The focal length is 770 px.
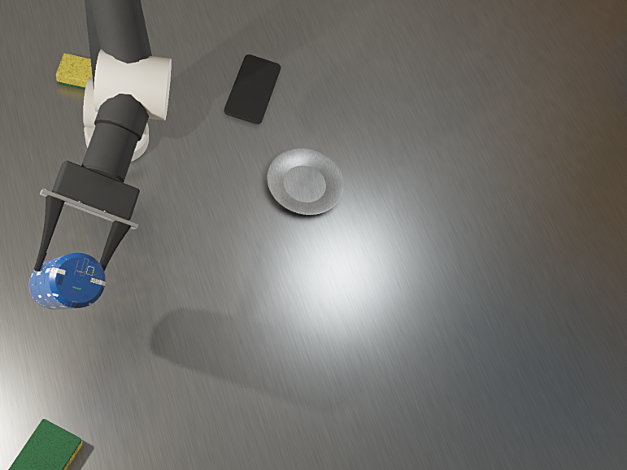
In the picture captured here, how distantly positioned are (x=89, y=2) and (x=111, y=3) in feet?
0.29

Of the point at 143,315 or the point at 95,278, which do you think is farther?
the point at 143,315

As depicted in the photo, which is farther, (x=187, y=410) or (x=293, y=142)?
(x=293, y=142)

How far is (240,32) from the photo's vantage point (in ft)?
5.23

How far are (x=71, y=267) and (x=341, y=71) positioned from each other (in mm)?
848

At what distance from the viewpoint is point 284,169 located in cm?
144.8

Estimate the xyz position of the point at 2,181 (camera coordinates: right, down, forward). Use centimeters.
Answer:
(-53.8, -9.2, 133.6)

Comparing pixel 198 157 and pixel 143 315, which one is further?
pixel 198 157

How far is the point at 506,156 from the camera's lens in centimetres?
157.3

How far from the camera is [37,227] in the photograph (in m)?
1.31

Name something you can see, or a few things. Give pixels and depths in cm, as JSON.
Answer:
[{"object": "jar", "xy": [67, 282], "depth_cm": 91.9}, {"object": "phone", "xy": [252, 89], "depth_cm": 152.1}, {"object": "plate", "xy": [305, 181], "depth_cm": 144.8}]

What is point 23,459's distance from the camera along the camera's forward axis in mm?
1106

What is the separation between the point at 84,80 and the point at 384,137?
1.919ft

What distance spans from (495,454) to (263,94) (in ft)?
2.61

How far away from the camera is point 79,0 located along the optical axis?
1.56 m

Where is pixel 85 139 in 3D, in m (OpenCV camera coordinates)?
(-0.408, -0.171, 1.382)

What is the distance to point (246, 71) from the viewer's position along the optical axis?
1.54 metres

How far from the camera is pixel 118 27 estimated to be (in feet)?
3.34
